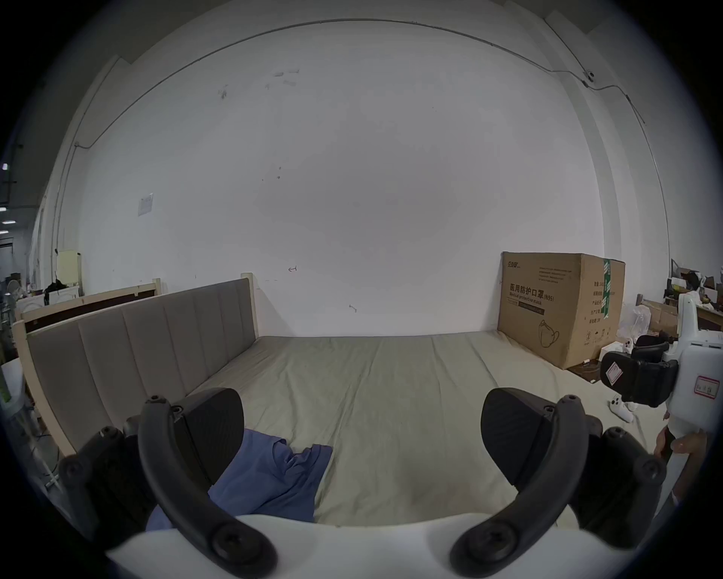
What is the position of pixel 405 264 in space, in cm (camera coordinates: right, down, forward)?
(23.7, -14.0, 115.0)

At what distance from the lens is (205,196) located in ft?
3.526

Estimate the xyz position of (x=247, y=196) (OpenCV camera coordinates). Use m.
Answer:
(-0.685, -0.563, 1.084)

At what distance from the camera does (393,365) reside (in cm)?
83.7

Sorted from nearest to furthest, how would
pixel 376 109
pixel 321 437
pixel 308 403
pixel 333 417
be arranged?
1. pixel 321 437
2. pixel 333 417
3. pixel 308 403
4. pixel 376 109

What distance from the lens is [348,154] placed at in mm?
1055

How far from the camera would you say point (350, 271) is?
1154 millimetres

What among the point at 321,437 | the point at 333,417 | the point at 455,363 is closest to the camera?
the point at 321,437

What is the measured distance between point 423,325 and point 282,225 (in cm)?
97.9

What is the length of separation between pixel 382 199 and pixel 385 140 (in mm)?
377

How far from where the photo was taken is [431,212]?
110.5 cm

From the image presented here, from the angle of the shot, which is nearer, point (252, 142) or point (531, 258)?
point (531, 258)

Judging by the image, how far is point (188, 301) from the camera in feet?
1.993

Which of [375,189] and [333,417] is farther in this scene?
[375,189]

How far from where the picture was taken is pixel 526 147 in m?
0.992

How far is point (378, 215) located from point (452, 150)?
0.633 metres

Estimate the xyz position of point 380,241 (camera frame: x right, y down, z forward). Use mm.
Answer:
(102, -266, 1131)

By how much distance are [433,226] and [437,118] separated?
28.97 inches

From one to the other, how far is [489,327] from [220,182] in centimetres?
195.3

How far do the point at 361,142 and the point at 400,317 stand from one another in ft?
3.389

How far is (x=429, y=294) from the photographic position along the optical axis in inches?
46.18

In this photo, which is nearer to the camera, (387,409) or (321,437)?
(321,437)

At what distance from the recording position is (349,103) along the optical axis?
39.33 inches
